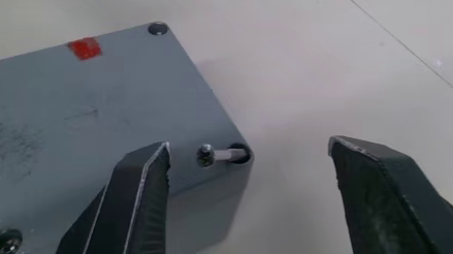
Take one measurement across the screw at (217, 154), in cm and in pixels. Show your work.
Real size ≈ 1.5 cm
Edges: (196, 157), (248, 150)
Size in pixels = √((248 - 196)² + (157 - 150)²) = 52 px
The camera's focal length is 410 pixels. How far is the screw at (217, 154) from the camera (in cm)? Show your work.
Distance from the camera = focal length × real size / size in pixels = 410 × 1.5 / 52 = 11.8 cm
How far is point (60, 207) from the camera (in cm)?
10.6
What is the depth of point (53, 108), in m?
0.12
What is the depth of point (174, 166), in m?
0.11
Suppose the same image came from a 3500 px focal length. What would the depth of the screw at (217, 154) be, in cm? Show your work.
Distance from the camera = focal length × real size / size in pixels = 3500 × 1.5 / 52 = 101.0 cm
